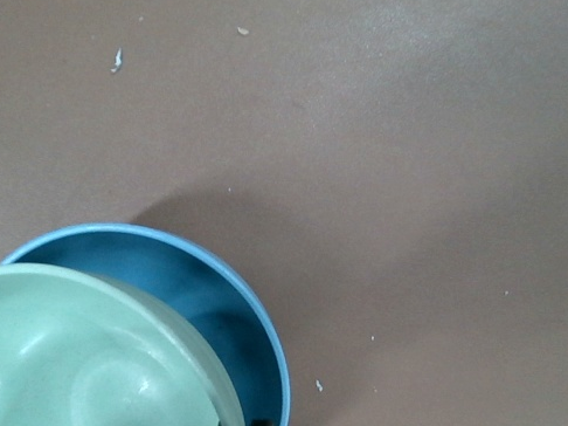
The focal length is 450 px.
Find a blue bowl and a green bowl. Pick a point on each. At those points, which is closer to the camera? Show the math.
Blue bowl: at (205, 293), depth ≈ 20.7 cm
Green bowl: at (52, 396), depth ≈ 18.4 cm
Depths: 18.4 < 20.7
Answer: green bowl
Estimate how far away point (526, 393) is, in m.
0.23
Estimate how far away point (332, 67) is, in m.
0.20
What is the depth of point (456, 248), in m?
0.22
